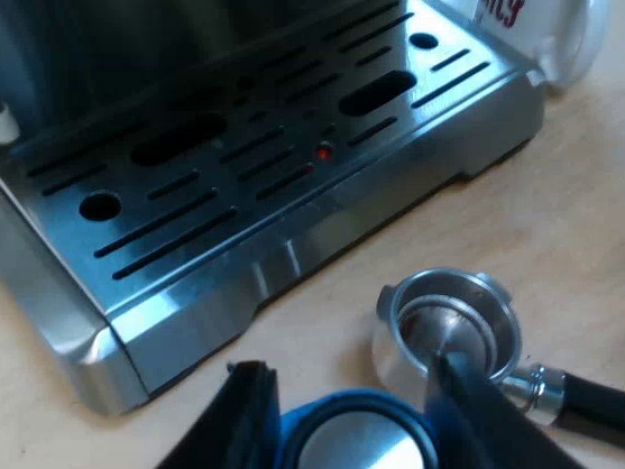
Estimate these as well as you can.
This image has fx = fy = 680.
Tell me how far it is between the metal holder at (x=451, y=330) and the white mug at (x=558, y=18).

26.4 cm

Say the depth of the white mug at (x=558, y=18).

46.3 cm

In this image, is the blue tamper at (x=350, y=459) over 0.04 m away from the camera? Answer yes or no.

yes

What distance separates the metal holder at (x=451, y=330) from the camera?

30.9 cm

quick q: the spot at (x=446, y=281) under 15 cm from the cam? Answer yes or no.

no

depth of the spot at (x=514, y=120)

41.3 cm

